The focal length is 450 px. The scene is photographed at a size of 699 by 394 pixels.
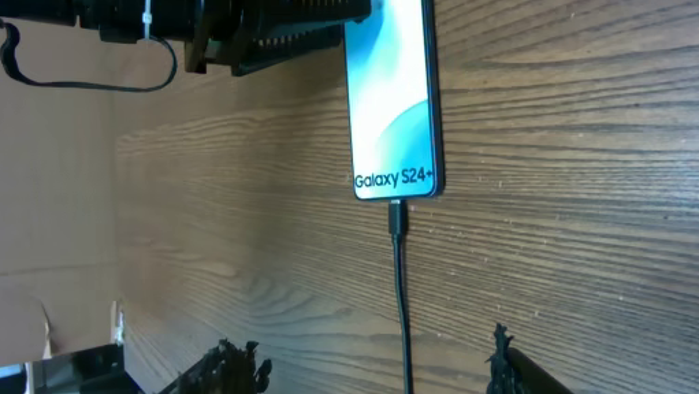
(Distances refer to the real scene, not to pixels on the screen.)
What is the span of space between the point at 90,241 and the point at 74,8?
66.3cm

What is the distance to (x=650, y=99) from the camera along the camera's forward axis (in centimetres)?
18.0

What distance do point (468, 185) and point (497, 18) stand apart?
0.299 feet

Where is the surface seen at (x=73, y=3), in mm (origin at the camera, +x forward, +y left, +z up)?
(222, 132, 93)

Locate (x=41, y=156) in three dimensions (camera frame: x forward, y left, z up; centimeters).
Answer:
(73.9, 49.2, 6.4)

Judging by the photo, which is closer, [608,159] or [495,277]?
[608,159]

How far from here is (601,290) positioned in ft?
0.647

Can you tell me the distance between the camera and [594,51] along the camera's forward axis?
0.197 m

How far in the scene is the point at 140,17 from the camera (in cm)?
23.1

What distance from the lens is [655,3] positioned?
17.8 centimetres

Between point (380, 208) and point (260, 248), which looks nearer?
point (380, 208)

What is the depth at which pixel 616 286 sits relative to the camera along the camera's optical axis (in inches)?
7.58

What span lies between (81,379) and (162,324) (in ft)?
8.956

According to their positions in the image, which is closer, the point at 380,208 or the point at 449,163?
the point at 449,163

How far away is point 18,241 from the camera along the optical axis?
0.716 metres

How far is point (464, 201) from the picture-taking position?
0.831 feet

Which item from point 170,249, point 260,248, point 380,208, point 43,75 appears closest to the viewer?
point 380,208

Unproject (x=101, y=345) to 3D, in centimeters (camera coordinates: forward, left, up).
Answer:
(79.6, 43.3, -26.1)

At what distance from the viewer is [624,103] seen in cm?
18.8

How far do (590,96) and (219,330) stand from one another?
0.450 metres

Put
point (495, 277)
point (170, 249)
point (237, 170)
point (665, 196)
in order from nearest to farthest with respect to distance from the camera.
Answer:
point (665, 196), point (495, 277), point (237, 170), point (170, 249)

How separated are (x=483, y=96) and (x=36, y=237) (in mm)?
762

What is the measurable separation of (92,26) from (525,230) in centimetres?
24.8
